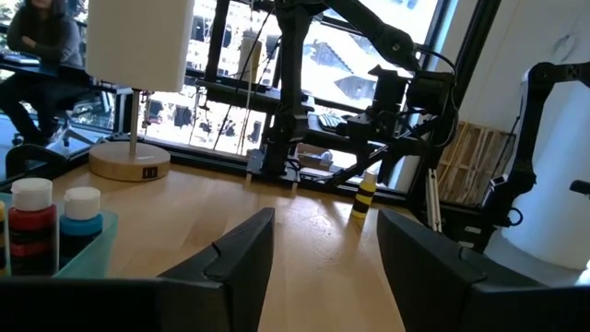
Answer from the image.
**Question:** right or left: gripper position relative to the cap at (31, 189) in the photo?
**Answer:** right

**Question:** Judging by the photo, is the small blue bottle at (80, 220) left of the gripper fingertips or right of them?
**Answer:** left

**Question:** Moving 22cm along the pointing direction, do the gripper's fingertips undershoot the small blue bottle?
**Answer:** no

